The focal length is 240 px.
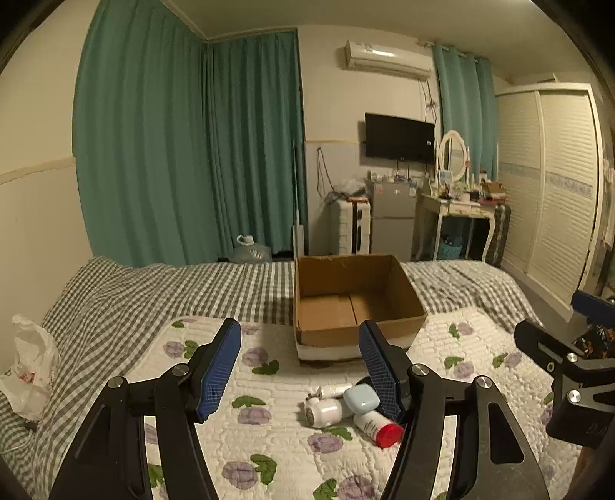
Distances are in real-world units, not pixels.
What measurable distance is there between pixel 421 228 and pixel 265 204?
1.566 metres

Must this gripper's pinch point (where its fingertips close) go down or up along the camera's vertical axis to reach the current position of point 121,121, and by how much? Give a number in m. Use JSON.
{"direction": "up", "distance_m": 0.771}

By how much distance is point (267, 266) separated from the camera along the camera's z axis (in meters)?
0.669

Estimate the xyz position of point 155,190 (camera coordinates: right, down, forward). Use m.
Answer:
(-0.865, -0.439, 1.201)

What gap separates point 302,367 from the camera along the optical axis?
392mm

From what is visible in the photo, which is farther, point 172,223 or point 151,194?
point 172,223

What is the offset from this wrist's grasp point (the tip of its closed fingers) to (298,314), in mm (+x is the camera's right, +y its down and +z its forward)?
(1, 45, 236)

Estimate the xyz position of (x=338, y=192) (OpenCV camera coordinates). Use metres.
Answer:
(0.360, -0.633, 2.017)

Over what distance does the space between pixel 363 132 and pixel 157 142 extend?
1.723 m

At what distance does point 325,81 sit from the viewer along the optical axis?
171.5 centimetres

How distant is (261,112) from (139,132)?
4.073 feet

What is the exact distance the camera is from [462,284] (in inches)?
21.28

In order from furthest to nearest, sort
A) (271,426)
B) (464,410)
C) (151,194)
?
(151,194), (271,426), (464,410)

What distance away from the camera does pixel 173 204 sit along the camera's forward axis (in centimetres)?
144.2

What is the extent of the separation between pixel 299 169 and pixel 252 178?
17.61 inches

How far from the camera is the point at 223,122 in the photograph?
6.195 ft

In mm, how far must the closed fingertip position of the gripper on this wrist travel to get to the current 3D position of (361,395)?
247

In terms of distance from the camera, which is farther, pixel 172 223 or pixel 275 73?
pixel 275 73

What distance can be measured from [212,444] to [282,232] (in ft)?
7.247

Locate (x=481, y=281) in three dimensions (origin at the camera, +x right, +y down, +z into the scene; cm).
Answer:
(52.1, 5.0, 52.3)

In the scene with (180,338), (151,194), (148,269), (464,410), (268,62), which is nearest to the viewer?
(464,410)

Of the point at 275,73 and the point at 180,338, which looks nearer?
the point at 180,338

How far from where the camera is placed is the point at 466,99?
1550mm

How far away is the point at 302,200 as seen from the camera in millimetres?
2207

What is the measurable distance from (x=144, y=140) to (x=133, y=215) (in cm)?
45.1

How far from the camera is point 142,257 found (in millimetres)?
1132

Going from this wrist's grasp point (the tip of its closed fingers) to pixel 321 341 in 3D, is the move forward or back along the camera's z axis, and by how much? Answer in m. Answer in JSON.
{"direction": "forward", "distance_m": 0.213}
